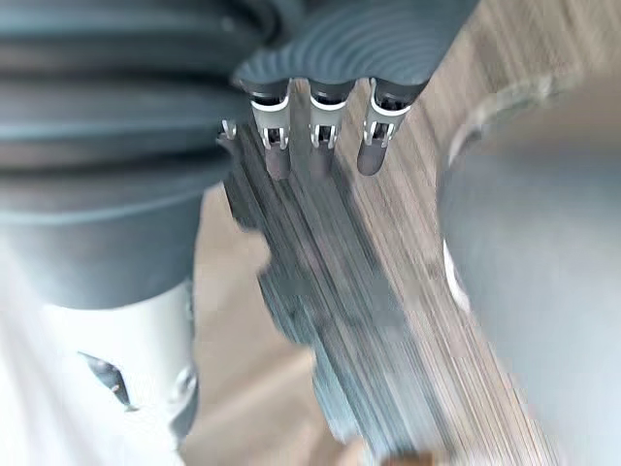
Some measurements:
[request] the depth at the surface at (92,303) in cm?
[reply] around 6.3 cm
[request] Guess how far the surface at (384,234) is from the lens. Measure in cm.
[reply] around 68.4 cm
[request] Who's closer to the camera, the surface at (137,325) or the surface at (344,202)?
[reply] the surface at (137,325)
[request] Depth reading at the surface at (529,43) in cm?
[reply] around 46.1 cm
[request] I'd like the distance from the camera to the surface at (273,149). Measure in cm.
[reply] around 15.1 cm
